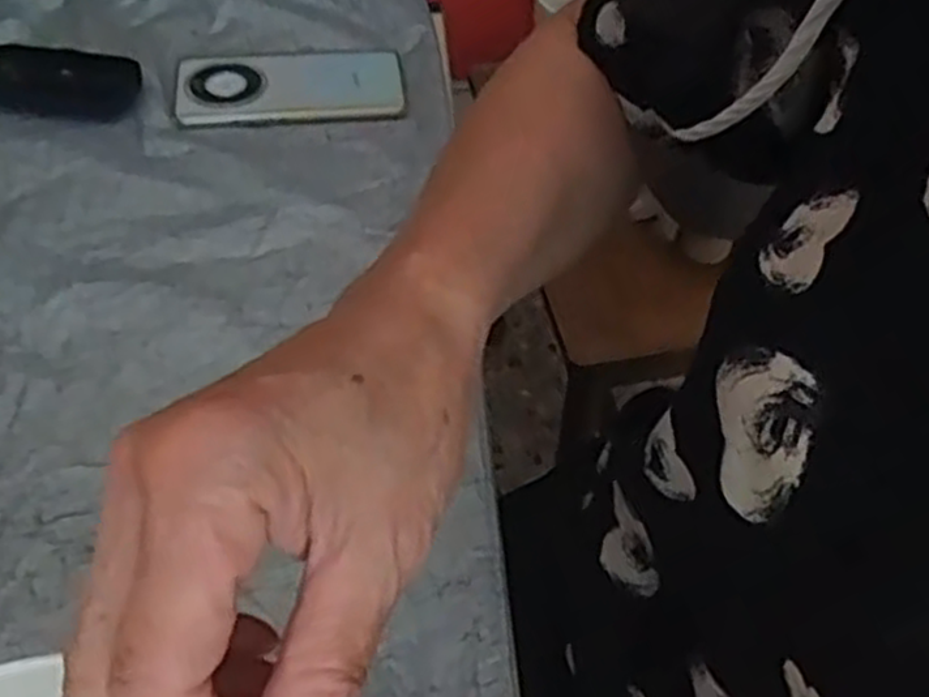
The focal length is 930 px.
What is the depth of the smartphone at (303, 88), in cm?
67.7
